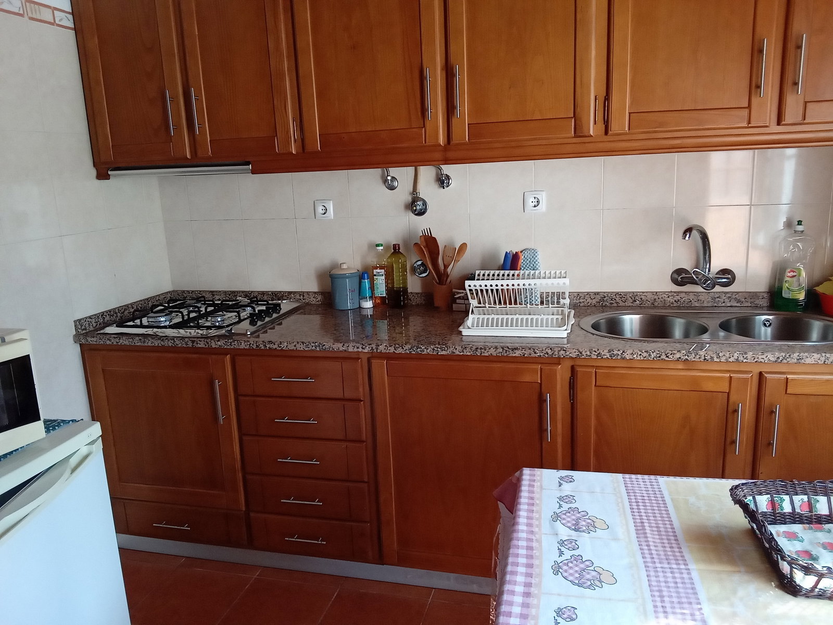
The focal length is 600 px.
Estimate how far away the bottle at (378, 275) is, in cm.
245.9
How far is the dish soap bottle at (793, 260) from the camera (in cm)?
207.2
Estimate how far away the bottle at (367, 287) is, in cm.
247.0
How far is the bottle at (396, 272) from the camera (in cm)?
243.7
